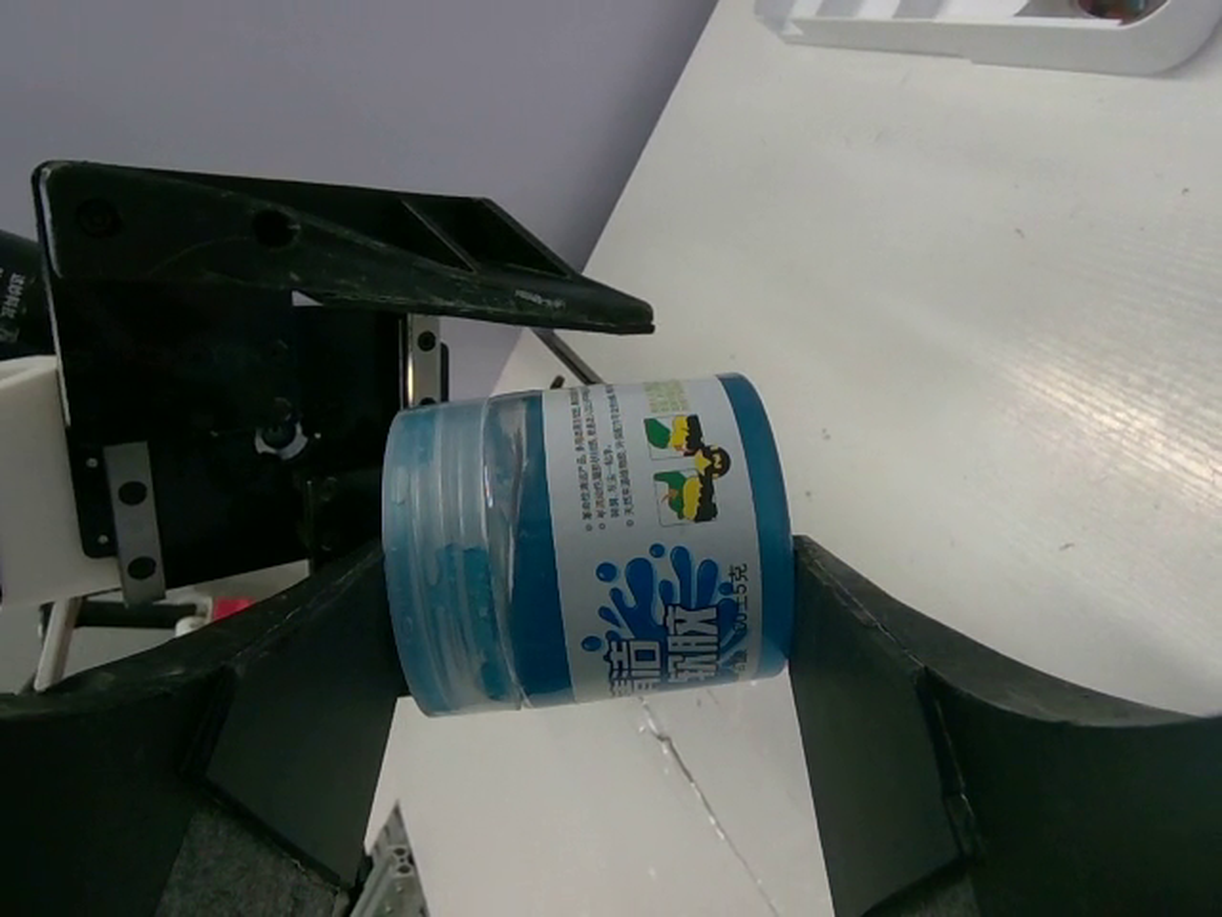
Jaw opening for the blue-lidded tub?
6.8 cm
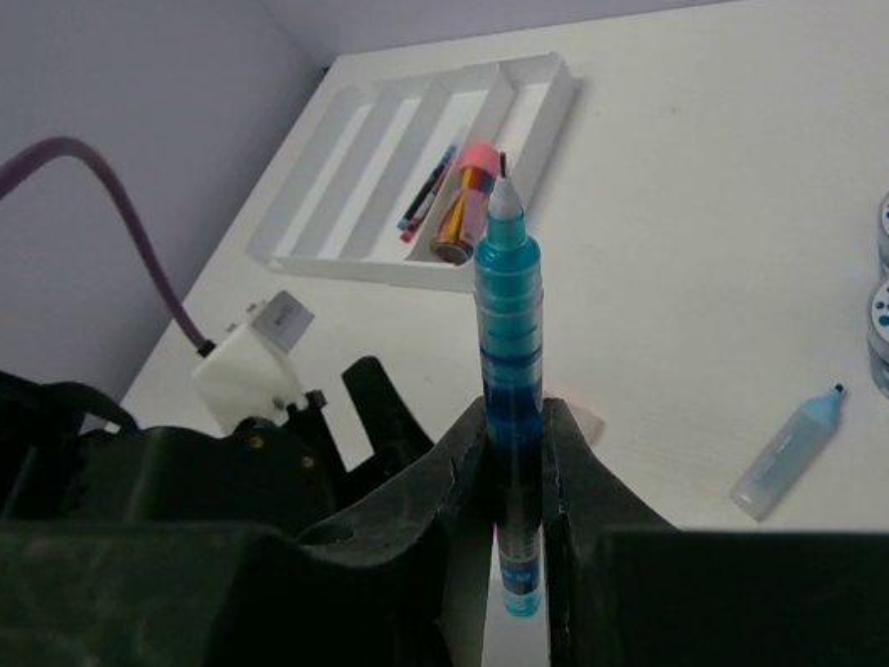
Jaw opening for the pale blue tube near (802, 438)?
2.5 cm
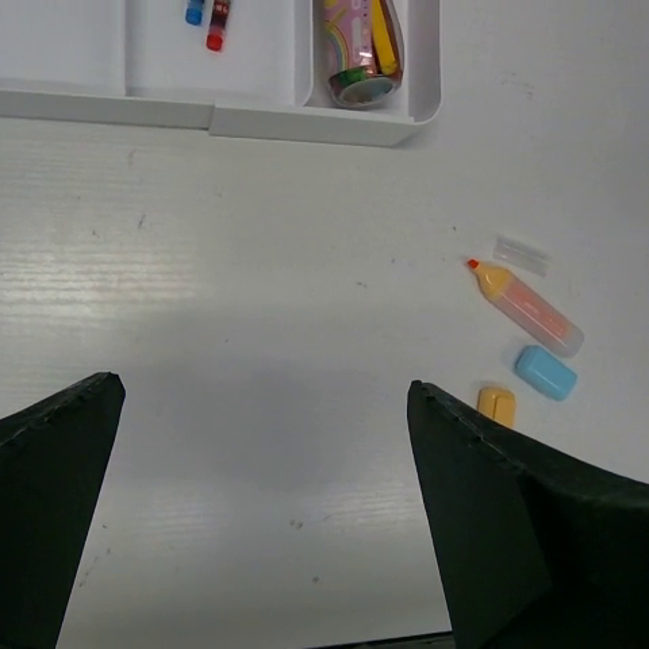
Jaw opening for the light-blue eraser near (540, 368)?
2.4 cm
